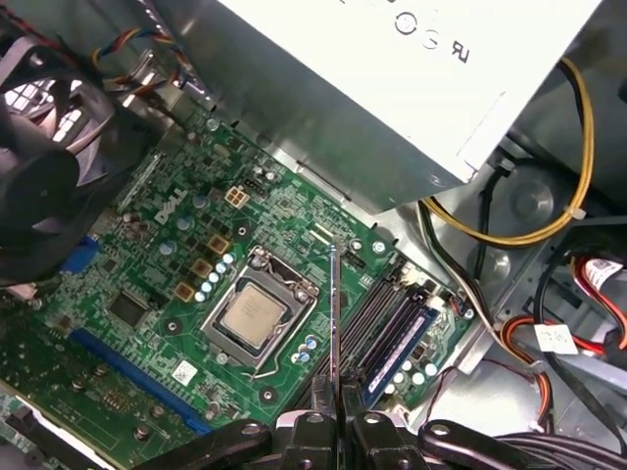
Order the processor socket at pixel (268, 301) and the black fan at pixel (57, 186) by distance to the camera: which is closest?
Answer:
Depth-wise, of the processor socket at pixel (268, 301) and the black fan at pixel (57, 186), the nearer is the black fan.
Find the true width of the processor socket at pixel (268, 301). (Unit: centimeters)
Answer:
To fit around the processor socket at pixel (268, 301), the fingers should spread 4.9cm.
